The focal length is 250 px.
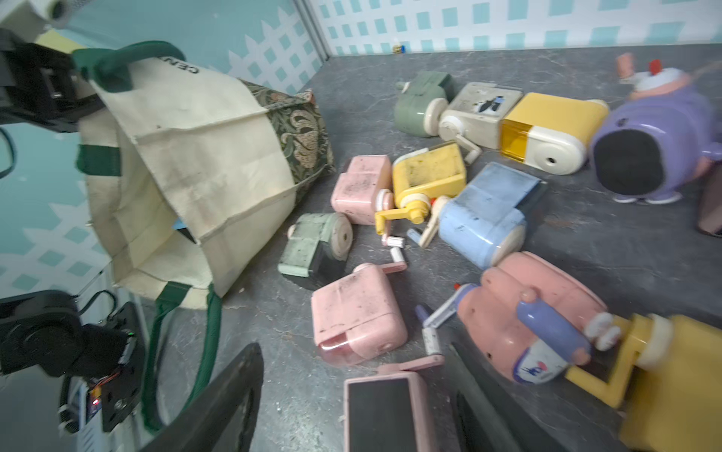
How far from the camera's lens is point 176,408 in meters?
0.355

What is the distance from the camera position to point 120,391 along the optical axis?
14.90 inches

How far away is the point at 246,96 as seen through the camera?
1.117ft

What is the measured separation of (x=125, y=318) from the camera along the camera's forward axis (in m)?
0.447

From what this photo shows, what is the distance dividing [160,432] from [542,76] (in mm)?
553

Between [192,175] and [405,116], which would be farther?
[405,116]

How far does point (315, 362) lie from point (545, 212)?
29.8 cm

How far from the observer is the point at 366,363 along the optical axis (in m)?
0.263

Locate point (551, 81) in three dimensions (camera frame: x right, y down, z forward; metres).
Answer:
(0.303, -0.202, 0.392)

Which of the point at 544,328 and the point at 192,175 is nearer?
the point at 544,328

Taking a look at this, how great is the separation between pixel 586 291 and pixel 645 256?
0.110 m

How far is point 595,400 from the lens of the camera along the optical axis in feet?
0.624

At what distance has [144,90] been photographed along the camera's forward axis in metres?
0.281

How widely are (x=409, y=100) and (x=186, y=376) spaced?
0.522 m

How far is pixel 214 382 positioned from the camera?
8.0cm

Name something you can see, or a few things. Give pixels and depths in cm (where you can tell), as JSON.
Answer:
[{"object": "tote bag", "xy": [187, 156], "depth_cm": 28.7}, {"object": "pink sharpener", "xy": [385, 410]}, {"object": "desk", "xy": [586, 235], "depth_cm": 24.8}, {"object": "dozen pencil sharpeners", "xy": [358, 325], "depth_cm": 24.1}]

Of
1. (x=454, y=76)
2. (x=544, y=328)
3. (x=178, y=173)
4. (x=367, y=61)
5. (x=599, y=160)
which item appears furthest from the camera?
(x=367, y=61)

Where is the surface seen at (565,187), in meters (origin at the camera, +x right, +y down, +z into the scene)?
(0.227, -0.034, 0.274)
